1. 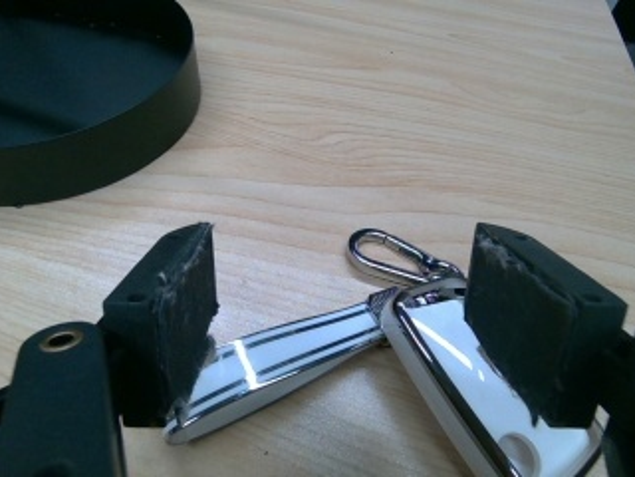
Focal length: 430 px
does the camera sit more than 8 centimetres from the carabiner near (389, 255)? yes
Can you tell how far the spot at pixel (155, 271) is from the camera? around 7.7 centimetres
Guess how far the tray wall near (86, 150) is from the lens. around 16.7 centimetres
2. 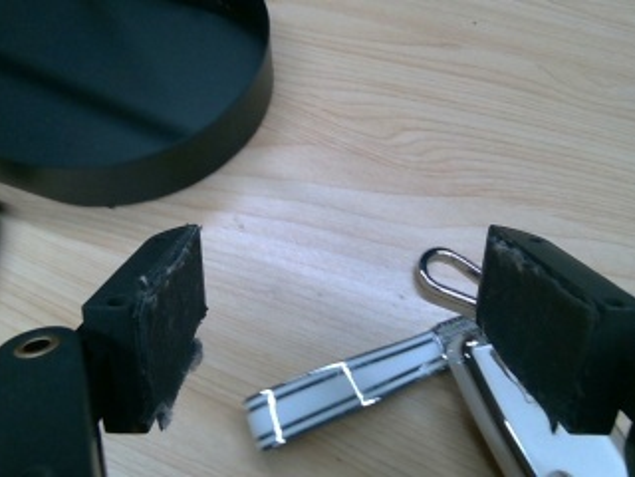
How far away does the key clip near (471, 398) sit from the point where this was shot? around 14.1 centimetres
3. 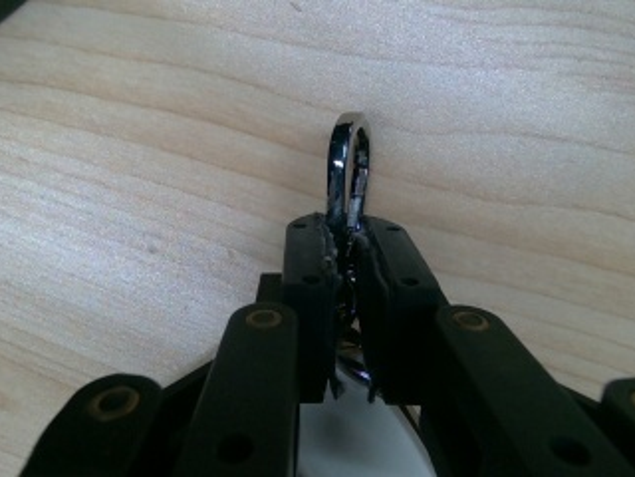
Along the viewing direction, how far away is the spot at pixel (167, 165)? around 10.7 centimetres
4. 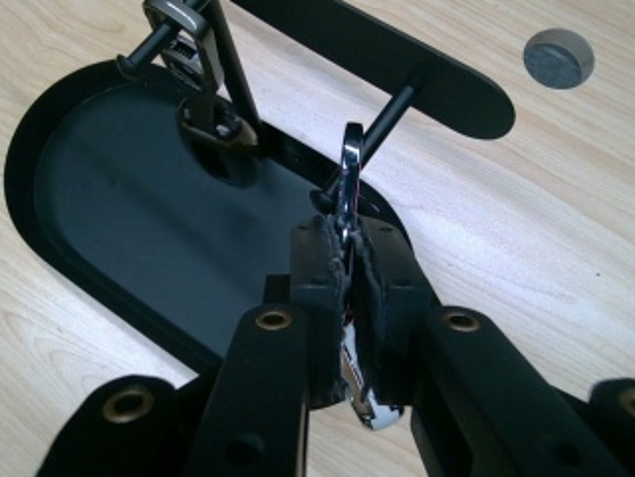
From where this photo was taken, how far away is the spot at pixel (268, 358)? around 6.3 centimetres
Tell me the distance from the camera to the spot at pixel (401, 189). around 30.2 centimetres
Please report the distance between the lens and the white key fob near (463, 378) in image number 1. around 11.8 centimetres
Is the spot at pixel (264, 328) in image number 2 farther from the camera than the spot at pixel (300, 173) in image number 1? no
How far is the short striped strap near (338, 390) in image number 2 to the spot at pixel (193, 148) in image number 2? around 11.1 centimetres
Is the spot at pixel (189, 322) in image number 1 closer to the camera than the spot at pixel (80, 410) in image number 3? no
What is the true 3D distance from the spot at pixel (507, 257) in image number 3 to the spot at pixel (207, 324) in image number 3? around 8.0 centimetres
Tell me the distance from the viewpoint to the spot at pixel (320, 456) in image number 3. around 10.0 centimetres
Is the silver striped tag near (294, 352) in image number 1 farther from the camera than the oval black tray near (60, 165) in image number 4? no
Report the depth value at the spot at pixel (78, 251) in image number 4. around 30.1 centimetres
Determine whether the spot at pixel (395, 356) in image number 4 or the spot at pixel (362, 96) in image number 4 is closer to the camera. the spot at pixel (395, 356) in image number 4
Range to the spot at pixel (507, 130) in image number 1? around 23.1 centimetres
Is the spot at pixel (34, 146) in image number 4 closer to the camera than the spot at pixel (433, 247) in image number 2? no
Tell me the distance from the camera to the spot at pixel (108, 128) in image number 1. around 16.7 centimetres
